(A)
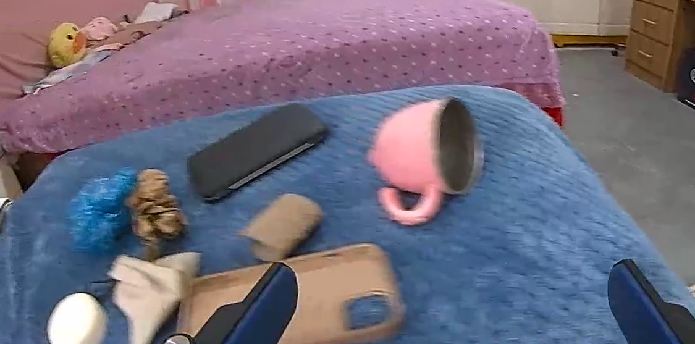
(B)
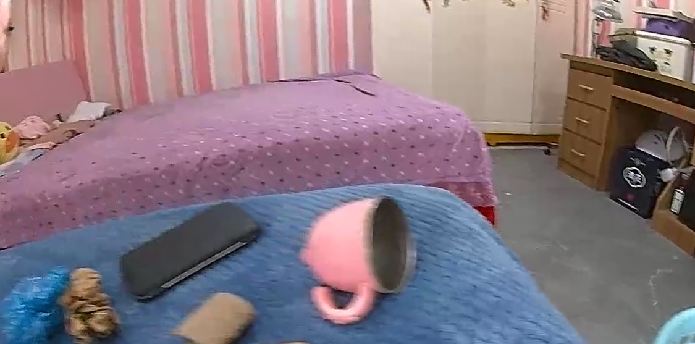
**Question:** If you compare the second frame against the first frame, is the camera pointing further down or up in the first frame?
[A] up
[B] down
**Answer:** B

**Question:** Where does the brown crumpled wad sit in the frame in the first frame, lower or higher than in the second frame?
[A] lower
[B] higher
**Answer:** B

